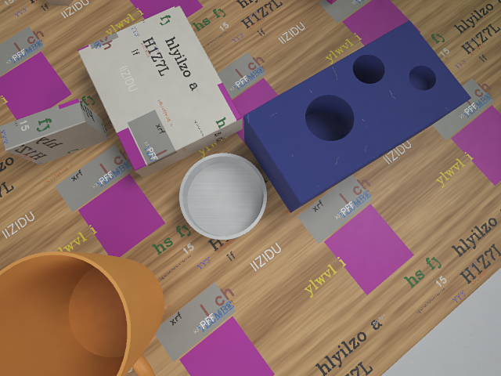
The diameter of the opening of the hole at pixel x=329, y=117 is 37 mm.
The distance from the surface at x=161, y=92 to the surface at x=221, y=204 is 109 mm.
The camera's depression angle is 79°.
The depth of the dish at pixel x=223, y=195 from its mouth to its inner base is 17 mm.
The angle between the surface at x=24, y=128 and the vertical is 90°.
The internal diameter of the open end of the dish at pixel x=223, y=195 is 67 mm.
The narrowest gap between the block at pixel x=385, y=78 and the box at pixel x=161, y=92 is 11 mm.
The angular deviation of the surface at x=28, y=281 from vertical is 3°.
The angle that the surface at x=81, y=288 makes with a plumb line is 90°.
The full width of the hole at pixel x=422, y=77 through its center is 21 mm.
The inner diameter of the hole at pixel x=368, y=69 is 25 mm.
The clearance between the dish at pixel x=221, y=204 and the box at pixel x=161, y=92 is 15 mm.
